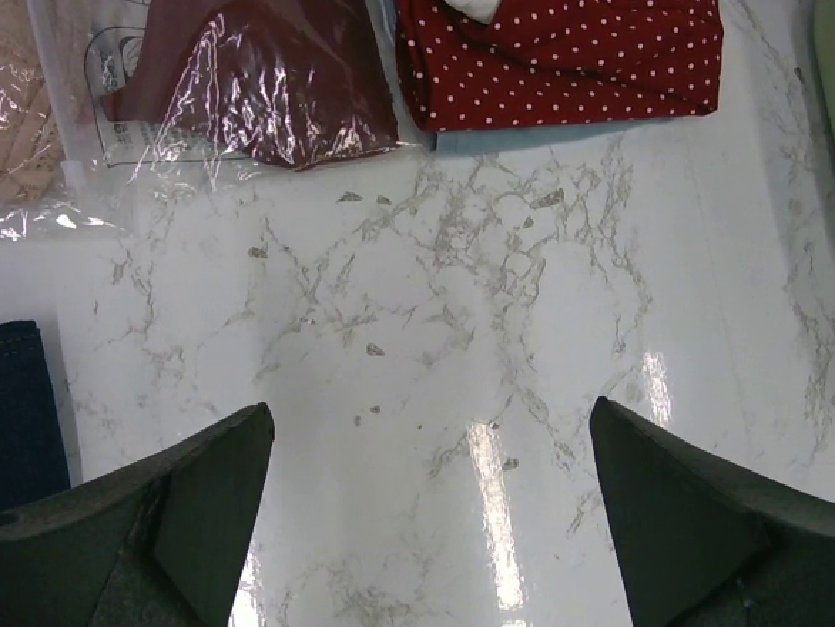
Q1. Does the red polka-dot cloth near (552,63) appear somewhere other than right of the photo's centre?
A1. no

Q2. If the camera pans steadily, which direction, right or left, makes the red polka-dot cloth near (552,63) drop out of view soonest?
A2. left

